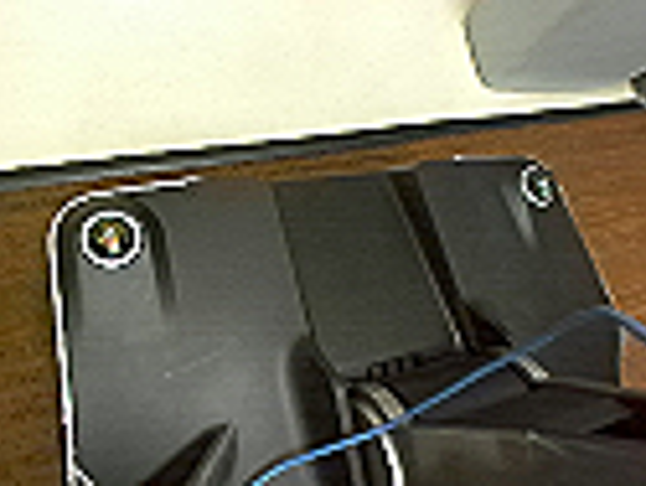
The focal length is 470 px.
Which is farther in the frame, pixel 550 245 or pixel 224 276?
pixel 550 245

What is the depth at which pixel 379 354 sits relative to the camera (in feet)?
1.698

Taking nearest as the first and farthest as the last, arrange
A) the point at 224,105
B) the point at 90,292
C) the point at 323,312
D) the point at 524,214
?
the point at 90,292 → the point at 323,312 → the point at 524,214 → the point at 224,105

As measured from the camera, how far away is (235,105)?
2.747ft

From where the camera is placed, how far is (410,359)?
0.527 metres

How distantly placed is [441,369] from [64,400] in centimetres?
33.8

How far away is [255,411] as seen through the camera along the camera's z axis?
43.0 centimetres

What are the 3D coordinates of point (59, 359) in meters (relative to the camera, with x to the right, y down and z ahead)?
(-0.230, 0.102, 0.398)

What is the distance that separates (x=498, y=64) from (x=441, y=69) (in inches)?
4.52

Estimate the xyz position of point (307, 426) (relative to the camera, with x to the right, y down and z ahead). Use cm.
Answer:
(-1.5, 17.0, 43.3)

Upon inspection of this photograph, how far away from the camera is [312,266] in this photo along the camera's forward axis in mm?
538

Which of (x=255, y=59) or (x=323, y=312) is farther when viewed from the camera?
(x=255, y=59)

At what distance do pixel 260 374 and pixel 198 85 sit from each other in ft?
1.903

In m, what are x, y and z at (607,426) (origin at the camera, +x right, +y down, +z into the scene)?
(0.177, 0.115, 0.301)

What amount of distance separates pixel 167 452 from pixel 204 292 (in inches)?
5.75

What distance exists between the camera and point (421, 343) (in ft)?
1.775

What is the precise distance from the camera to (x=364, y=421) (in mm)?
399

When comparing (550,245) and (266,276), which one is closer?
(266,276)

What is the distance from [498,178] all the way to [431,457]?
1.337 feet

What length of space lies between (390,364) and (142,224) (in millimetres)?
298

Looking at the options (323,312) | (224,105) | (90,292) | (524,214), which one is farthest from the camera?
(224,105)

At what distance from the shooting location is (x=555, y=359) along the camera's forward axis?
570 mm

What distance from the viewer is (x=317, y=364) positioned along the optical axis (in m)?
0.445
